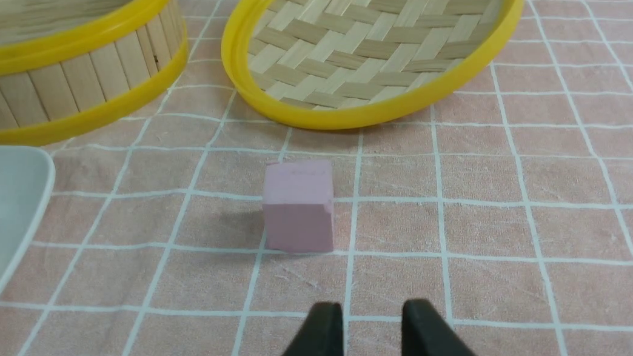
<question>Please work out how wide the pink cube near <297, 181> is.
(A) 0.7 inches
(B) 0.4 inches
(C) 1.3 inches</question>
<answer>(C) 1.3 inches</answer>
